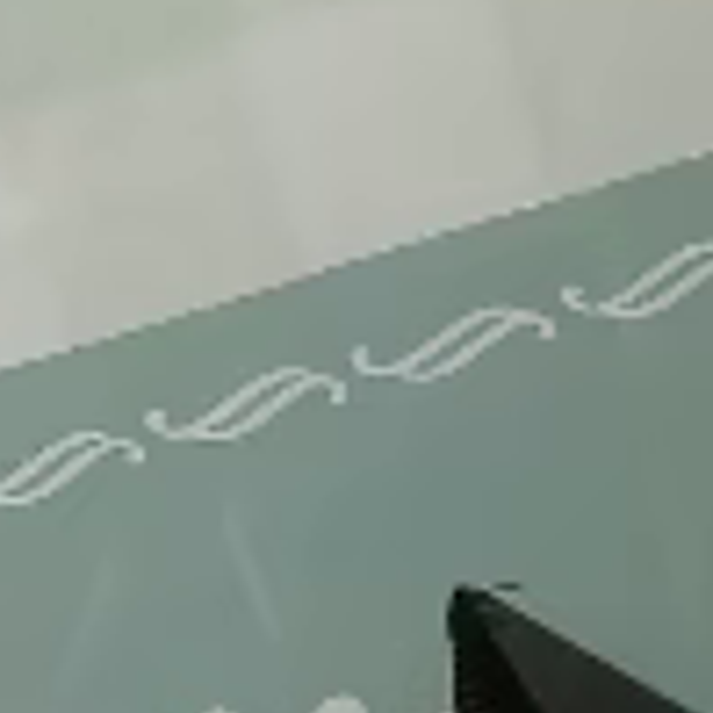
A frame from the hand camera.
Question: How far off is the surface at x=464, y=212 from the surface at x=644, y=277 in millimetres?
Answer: 31 mm

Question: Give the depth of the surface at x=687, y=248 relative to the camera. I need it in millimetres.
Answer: 276 mm

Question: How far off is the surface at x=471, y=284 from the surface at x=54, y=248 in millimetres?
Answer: 66 mm

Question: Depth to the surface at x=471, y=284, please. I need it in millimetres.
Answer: 275 mm

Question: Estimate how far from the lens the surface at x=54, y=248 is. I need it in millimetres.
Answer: 267 mm

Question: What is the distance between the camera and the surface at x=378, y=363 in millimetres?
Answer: 278 mm

